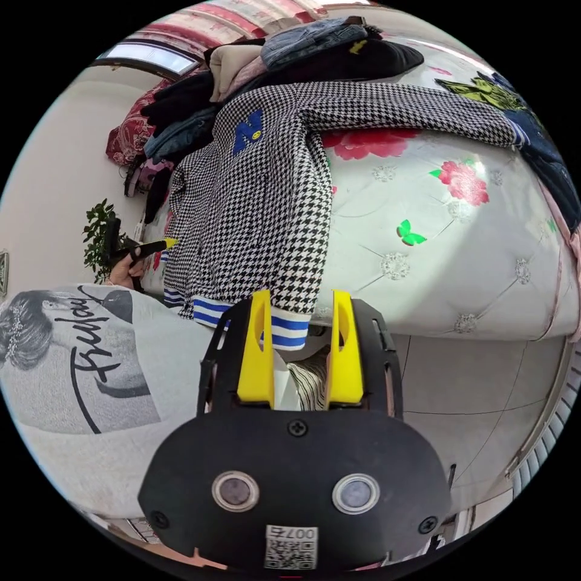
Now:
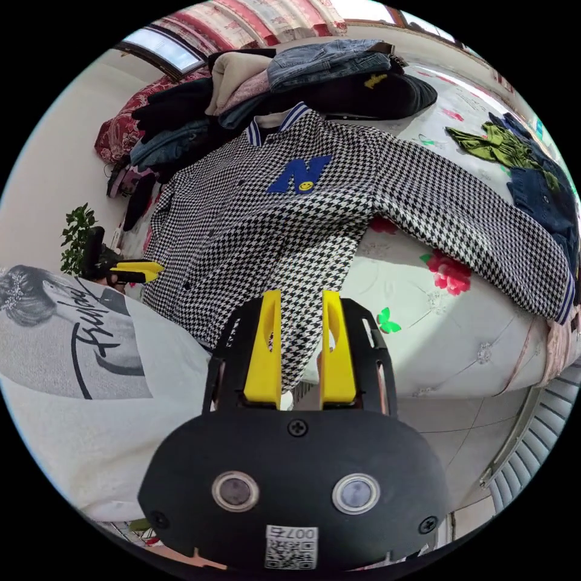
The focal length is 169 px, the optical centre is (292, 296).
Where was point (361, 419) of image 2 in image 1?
on the gripper
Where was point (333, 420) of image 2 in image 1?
on the gripper
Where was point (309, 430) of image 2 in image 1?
on the gripper
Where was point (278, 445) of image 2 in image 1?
on the gripper
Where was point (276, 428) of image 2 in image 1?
on the gripper
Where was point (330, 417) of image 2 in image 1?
on the gripper
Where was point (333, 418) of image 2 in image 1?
on the gripper
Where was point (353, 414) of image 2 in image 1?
on the gripper
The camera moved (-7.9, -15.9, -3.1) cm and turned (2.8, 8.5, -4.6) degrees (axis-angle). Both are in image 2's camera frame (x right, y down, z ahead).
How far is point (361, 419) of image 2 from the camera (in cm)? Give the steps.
Match in image 1: it moves with the camera, so can't triangulate
Depth by eye ≈ 4.4 cm
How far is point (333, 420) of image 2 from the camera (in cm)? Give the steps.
Match in image 1: it moves with the camera, so can't triangulate
Depth by eye ≈ 4.5 cm
